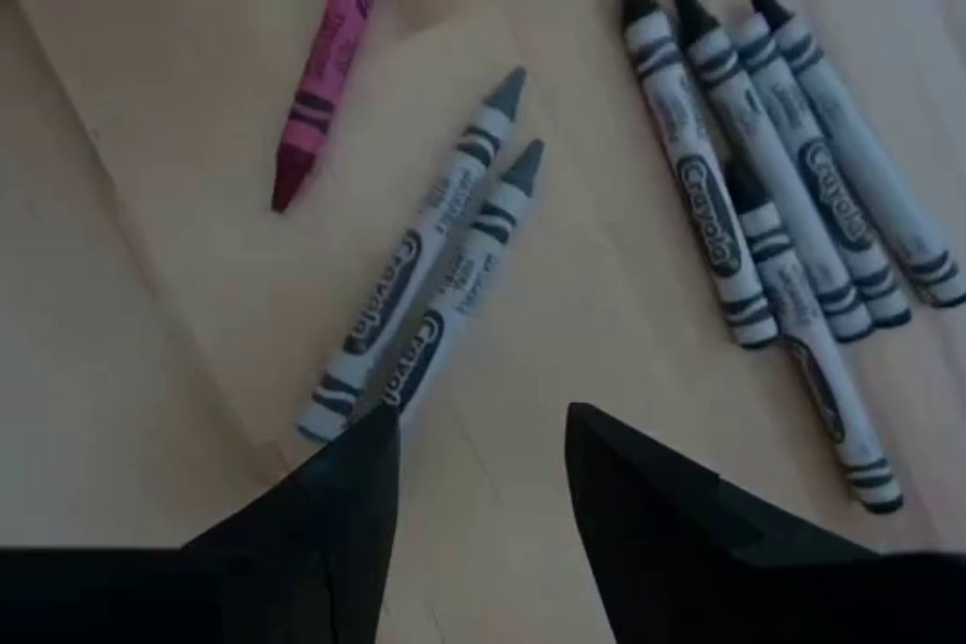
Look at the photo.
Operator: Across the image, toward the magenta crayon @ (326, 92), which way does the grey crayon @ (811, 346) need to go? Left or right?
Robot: left
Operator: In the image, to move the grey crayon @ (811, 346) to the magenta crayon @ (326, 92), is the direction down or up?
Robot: up
